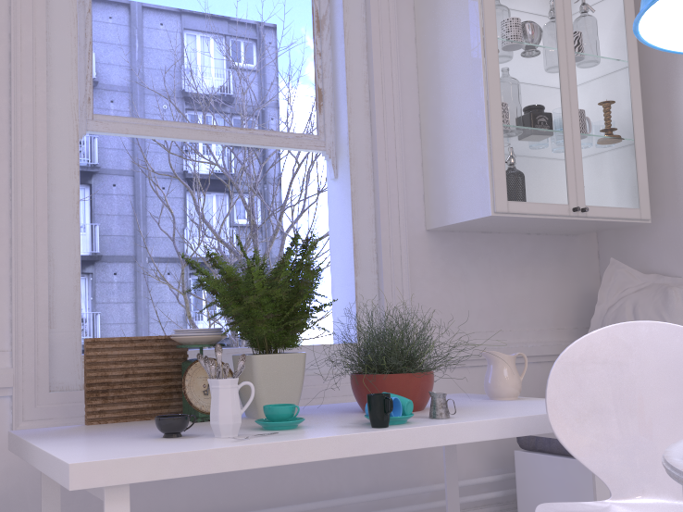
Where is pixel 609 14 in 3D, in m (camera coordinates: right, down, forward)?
(1.07, -0.96, 3.33)

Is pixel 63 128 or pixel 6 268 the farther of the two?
pixel 63 128

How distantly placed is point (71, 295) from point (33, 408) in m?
0.36

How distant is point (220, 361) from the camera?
188 centimetres

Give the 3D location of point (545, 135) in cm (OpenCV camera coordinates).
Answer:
(75, -44, 307)

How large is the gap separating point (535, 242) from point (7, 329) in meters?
2.16

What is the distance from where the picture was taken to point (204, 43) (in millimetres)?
3003

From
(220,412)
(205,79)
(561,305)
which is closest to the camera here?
(220,412)

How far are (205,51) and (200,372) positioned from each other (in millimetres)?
1321

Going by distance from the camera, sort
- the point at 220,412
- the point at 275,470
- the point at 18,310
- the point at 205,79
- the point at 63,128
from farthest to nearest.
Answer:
the point at 205,79 > the point at 275,470 > the point at 63,128 > the point at 18,310 > the point at 220,412

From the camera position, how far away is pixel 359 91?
126 inches

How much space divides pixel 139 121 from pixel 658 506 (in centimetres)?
200

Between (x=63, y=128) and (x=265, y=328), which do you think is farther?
(x=63, y=128)

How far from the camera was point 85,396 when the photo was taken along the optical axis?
222 cm

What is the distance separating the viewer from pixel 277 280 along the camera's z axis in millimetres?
2174

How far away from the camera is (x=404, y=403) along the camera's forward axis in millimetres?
1994

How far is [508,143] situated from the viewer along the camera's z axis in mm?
2978

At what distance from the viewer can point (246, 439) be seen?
5.81 feet

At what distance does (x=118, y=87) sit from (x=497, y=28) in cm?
137

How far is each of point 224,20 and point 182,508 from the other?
1.75 meters

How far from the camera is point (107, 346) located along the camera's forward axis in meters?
2.25

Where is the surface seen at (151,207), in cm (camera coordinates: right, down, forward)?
(-144, -36, 614)

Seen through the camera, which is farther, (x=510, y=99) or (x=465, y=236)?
(x=465, y=236)
